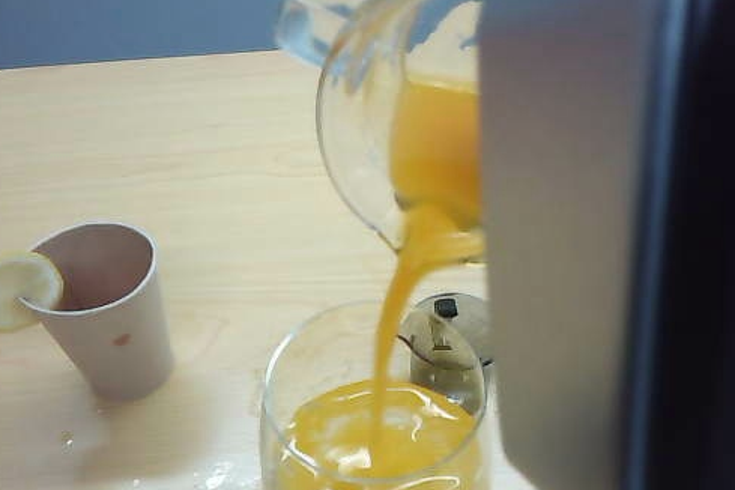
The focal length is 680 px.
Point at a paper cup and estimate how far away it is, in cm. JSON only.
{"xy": [110, 328], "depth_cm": 37.4}
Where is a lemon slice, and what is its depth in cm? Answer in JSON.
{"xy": [17, 275], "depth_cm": 35.9}
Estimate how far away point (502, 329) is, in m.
0.09
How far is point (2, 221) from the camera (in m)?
0.55
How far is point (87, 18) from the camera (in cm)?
67.9
